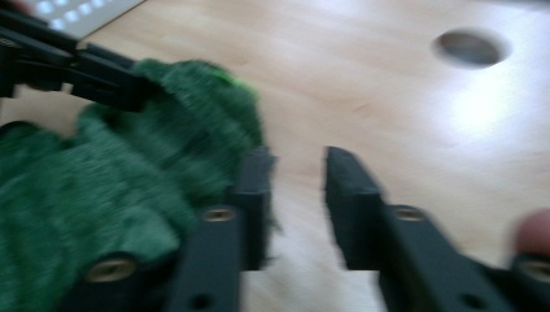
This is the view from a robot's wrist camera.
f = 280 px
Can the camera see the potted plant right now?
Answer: no
Locate a green garment and estimate the distance from the camera (cm). Don't guess: give 'None' if it isn't shown.
Answer: x=129, y=176, 15.3 centimetres
